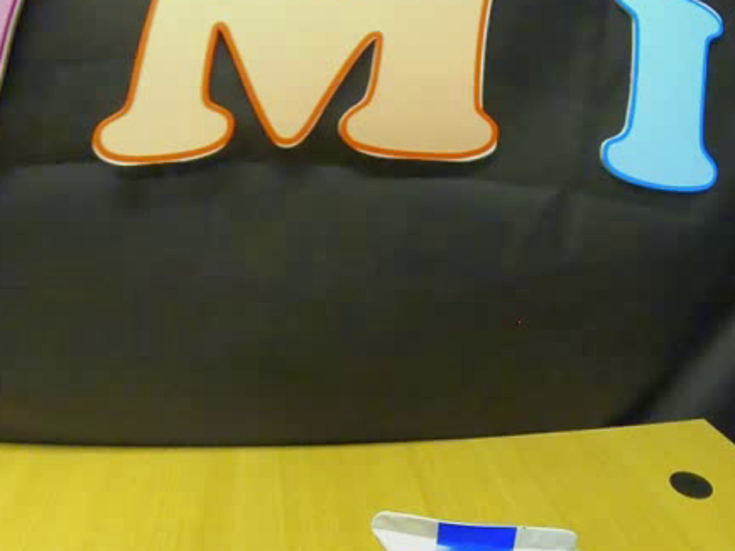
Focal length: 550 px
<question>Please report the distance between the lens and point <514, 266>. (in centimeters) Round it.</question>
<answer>53 centimeters from the camera.</answer>
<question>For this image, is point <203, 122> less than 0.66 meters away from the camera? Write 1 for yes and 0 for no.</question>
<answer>1</answer>
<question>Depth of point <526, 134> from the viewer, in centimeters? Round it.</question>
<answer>49 centimeters.</answer>
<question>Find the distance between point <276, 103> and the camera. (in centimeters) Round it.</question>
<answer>The depth is 43 centimeters.</answer>
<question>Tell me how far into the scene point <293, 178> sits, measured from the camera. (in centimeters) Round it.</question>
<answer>Somewhere near 46 centimeters.</answer>
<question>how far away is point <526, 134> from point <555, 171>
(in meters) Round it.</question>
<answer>Best guess: 0.05 meters.</answer>
